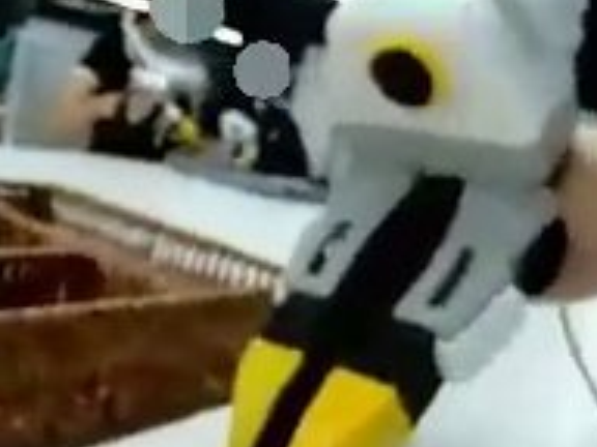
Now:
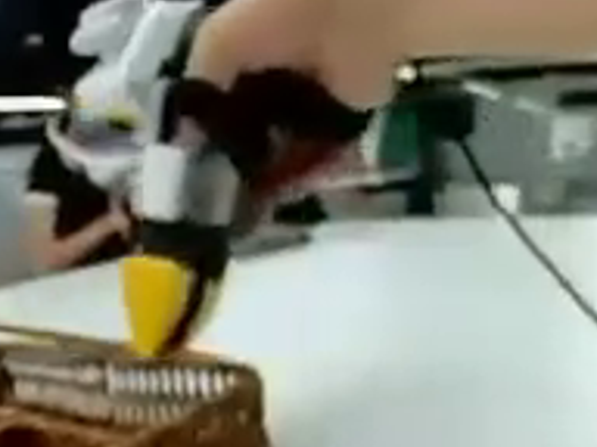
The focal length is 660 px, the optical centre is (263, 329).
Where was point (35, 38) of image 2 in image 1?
out of view
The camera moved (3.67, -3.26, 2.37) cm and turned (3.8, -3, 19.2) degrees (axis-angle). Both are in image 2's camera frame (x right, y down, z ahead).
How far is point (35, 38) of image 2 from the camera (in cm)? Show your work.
Same point in image 1: out of view, so can't triangulate
Estimated depth ≈ 417.8 cm
